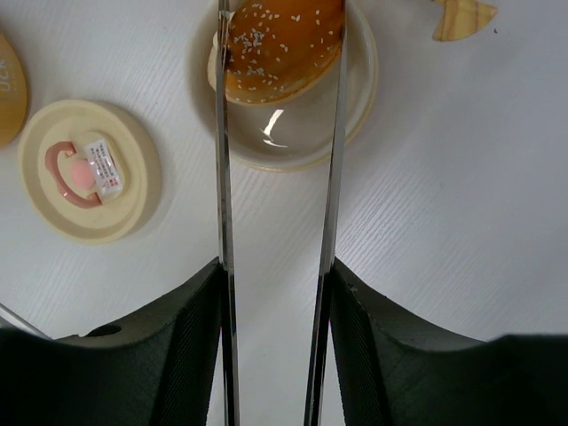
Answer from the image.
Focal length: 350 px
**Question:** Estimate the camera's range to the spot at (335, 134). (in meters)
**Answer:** About 0.218 meters

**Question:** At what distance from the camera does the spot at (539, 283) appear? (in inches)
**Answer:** About 9.9 inches

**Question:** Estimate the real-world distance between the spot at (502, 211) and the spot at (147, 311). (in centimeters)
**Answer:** About 24.7 centimeters

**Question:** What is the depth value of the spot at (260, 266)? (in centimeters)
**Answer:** About 28.4 centimeters

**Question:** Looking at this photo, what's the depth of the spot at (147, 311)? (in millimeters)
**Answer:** About 89 millimeters

